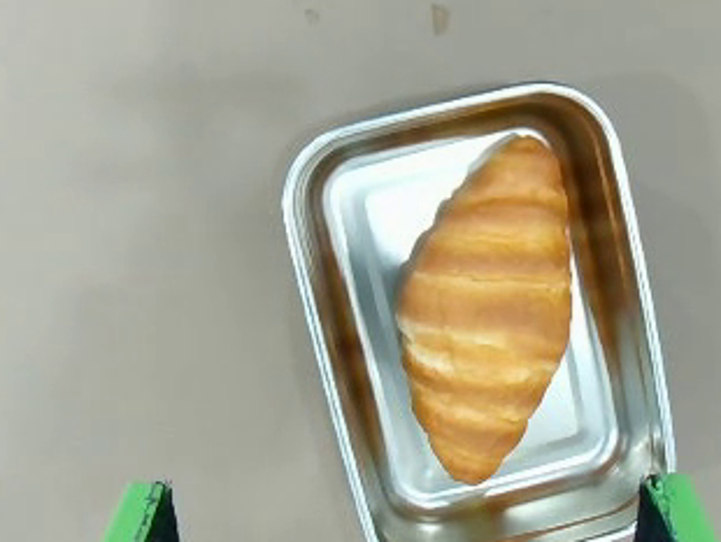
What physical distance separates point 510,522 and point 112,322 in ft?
0.663

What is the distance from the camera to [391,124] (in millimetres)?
344

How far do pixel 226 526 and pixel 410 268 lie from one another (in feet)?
0.497

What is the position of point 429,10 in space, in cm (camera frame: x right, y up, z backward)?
(2.9, 11.0, -34.4)

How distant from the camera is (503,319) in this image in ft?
1.044

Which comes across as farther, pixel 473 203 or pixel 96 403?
pixel 96 403

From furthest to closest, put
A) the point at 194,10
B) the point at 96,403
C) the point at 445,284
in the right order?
the point at 96,403 > the point at 194,10 > the point at 445,284

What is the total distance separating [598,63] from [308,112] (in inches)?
4.98

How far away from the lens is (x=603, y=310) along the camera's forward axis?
13.93 inches

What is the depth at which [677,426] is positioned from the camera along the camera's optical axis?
1.207 ft

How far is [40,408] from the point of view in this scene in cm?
37.3

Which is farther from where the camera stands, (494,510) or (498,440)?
(494,510)

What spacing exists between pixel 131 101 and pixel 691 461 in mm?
304

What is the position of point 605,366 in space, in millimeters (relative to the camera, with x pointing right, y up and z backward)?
(109, -43, -364)

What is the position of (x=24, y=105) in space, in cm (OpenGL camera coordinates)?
(-15.1, 7.4, -35.3)

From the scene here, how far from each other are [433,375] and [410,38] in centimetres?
14.0

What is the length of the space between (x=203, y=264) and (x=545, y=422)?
167 mm

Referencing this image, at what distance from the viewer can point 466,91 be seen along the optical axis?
0.349 meters

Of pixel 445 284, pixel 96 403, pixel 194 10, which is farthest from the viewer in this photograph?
pixel 96 403

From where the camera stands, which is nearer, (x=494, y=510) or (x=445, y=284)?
(x=445, y=284)

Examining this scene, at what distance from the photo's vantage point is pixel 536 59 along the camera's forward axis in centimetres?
34.6

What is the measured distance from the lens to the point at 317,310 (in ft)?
1.115

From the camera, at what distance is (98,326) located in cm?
36.7
